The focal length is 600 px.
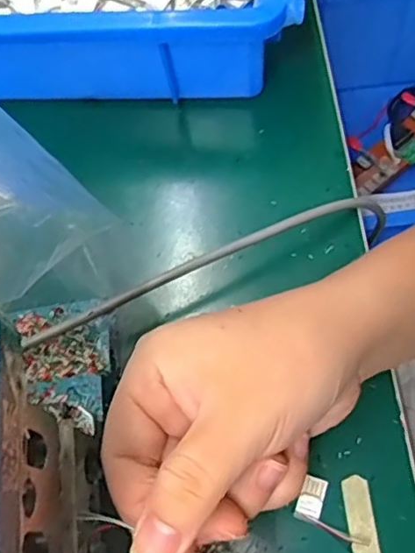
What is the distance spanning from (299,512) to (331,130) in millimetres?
228

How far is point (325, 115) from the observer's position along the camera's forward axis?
38.4 cm

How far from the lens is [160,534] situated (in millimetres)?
204

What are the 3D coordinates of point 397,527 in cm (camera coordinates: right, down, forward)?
(8.9, 11.7, 28.1)

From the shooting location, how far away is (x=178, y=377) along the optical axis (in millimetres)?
228

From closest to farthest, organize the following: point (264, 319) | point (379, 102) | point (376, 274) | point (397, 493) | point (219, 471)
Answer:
point (219, 471) < point (264, 319) < point (376, 274) < point (397, 493) < point (379, 102)

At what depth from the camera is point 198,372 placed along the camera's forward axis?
22.7cm

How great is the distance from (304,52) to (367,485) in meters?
0.278

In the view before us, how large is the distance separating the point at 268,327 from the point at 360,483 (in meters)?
0.111

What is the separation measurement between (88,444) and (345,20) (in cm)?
84.5

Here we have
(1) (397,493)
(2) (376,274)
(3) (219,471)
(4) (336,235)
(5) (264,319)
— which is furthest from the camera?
(4) (336,235)

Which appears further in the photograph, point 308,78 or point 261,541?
point 308,78

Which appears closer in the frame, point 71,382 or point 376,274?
point 376,274

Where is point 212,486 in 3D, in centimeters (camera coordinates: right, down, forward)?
(0.2, 7.1, 20.3)

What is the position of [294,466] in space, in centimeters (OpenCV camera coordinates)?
(3.6, 7.8, 24.7)

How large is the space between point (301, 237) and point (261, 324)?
0.126 m

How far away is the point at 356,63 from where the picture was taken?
990mm

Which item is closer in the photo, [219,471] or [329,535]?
[219,471]

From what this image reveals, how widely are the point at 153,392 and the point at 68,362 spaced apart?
9.6 centimetres

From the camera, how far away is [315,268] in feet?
1.127

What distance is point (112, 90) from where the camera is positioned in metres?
0.385

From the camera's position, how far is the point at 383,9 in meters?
0.881

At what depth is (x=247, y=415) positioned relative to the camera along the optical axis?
0.213 meters
